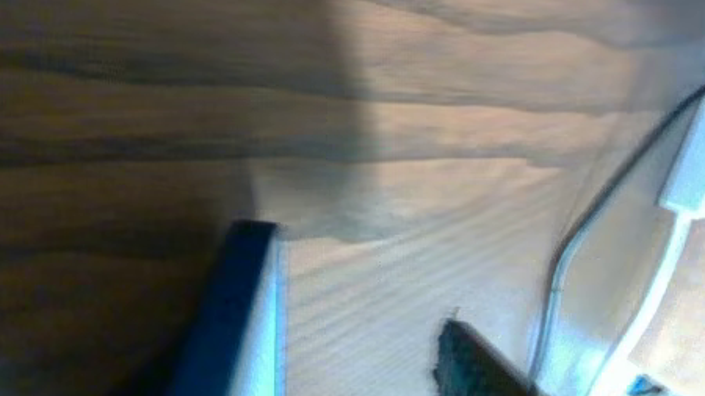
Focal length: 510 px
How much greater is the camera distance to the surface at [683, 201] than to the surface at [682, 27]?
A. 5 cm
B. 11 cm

B

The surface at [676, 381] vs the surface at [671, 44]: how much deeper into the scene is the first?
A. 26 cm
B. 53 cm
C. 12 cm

B

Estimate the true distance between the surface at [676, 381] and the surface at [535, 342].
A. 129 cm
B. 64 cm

B

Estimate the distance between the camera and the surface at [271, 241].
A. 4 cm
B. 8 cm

B

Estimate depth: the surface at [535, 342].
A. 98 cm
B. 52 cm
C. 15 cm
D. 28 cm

D

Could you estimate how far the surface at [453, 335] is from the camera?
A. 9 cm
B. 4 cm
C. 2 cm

A

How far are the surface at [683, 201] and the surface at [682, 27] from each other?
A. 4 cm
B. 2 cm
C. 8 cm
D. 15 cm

D

